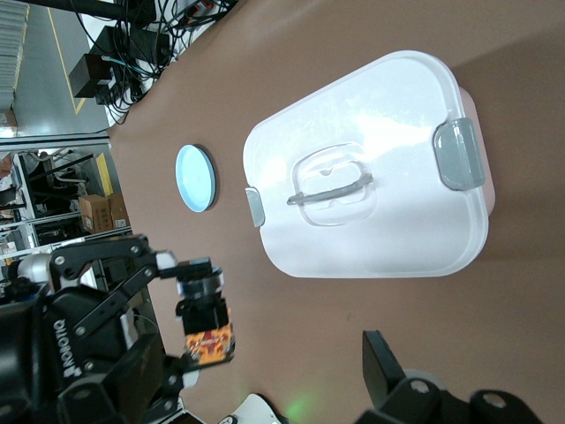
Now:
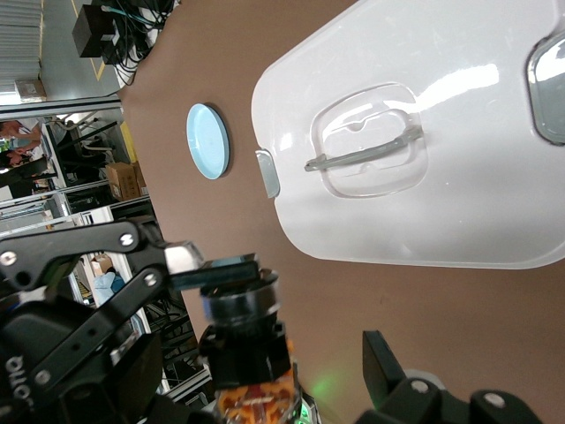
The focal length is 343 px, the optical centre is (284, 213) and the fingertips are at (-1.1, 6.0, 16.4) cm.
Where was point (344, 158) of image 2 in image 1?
[317, 195]
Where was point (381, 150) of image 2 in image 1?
[344, 190]
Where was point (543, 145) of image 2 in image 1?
[446, 190]
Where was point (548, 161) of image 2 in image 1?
[450, 200]
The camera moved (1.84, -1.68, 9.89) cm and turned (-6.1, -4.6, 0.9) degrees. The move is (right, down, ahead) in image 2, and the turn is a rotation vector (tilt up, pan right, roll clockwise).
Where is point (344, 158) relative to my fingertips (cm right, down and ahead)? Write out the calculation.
Match in image 1: (317, 195)
Lens distortion: small
Corrected for the turn = (317, 195) rotated by (6.1, 4.6, -0.9) degrees = (345, 157)
Parallax in x = 345 - 344 = 1 px, too small to triangulate
Estimated depth ≈ 30.0 cm
Right of the camera = (x - centre x) × depth / focal length = (344 - 284) × 30.0 / 343 = 5.2 cm
Down from the camera = (y - centre y) × depth / focal length = (158 - 213) × 30.0 / 343 = -4.8 cm
From the fingertips = (right, down, depth) - fingertips = (5.2, -4.8, 30.0) - (-1.1, 6.0, 16.4) = (6.3, -10.8, 13.6) cm
Would closing now pinch that exact spot? no
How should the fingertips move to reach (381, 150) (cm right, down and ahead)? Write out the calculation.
Match in image 1: (344, 190)
Lens distortion: small
Corrected for the turn = (344, 190) rotated by (6.1, 4.6, -0.9) degrees = (373, 151)
Parallax in x = 373 - 381 = -8 px, too small to triangulate
Estimated depth ≈ 28.1 cm
Right of the camera = (x - centre x) × depth / focal length = (381 - 284) × 28.1 / 343 = 7.9 cm
Down from the camera = (y - centre y) × depth / focal length = (150 - 213) × 28.1 / 343 = -5.2 cm
From the fingertips = (right, down, depth) - fingertips = (7.9, -5.2, 28.1) - (-1.1, 6.0, 16.4) = (9.0, -11.2, 11.7) cm
Would closing now pinch that exact spot? no
